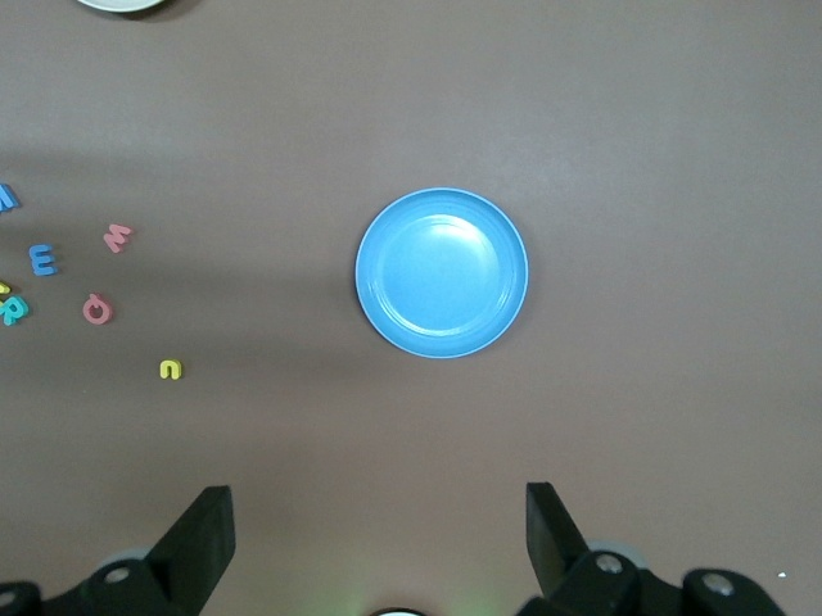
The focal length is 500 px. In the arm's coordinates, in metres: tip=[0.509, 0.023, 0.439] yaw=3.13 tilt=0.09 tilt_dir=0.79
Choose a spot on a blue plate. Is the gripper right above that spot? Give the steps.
Blue plate: pixel (441, 257)
Where the gripper would land: (423, 294)
Error right in the image ≈ 0.021 m
Error up in the image ≈ 0.044 m
Image right, in the arm's axes = (cos(yaw), sin(yaw)) = (cos(3.13), sin(3.13)) = (-1.000, 0.012)
Image up, in the arm's axes = (-sin(yaw), cos(yaw)) = (-0.012, -1.000)
Move = error right · image right + error up · image up = 0.021 · (-1.000, 0.012) + 0.044 · (-0.012, -1.000) = (-0.022, -0.044) m
Goal = tip + move = (0.509, 0.023) + (-0.022, -0.044) = (0.487, -0.021) m
Length of the move = √((-0.022)² + (-0.044)²) = 0.049 m
Lined up (within 0.02 m)? 0.049 ≥ 0.02, so no
